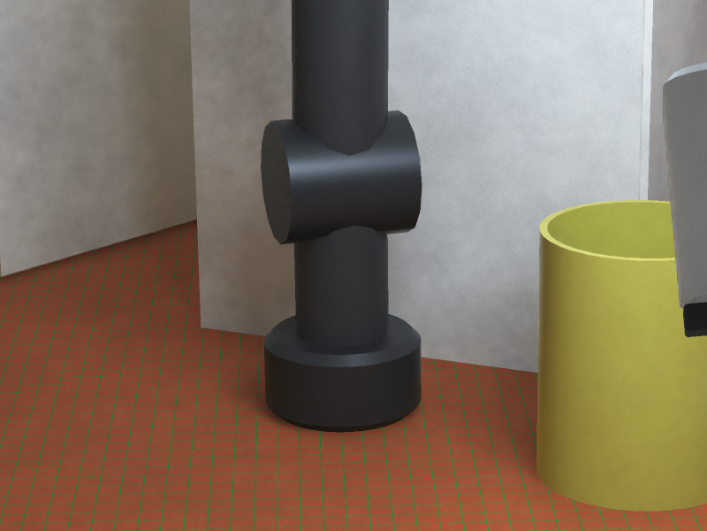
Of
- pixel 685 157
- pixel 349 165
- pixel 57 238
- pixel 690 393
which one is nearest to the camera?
pixel 685 157

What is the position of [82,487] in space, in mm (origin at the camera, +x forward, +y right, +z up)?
(924, -109, -89)

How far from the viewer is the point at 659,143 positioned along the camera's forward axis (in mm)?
1008

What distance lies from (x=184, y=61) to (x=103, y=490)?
1.243ft

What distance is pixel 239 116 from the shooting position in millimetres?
1066

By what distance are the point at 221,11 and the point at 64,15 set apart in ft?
0.489

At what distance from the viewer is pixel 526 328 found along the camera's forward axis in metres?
1.038

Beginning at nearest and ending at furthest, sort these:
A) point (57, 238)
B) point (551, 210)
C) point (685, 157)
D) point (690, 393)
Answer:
point (685, 157) < point (690, 393) < point (551, 210) < point (57, 238)

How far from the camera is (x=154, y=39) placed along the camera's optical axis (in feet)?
4.008

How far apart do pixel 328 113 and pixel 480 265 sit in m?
0.133

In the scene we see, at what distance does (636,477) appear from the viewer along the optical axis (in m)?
0.890

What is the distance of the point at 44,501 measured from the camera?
0.910 meters

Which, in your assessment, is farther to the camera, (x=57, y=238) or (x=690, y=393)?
(x=57, y=238)

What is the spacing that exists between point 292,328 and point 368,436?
0.062 metres

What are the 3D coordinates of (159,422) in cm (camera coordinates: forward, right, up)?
(99.0, -8.4, -6.8)

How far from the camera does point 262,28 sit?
1048 millimetres

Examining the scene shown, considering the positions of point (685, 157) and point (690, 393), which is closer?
point (685, 157)

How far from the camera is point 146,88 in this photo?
122.5cm

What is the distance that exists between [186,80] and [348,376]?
32.9 centimetres

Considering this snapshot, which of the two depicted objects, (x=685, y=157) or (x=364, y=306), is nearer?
(x=685, y=157)

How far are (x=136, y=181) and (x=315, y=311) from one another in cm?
28.6

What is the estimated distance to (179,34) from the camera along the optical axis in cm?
123.5

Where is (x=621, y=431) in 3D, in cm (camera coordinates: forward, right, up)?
(88.5, 10.4, -6.4)
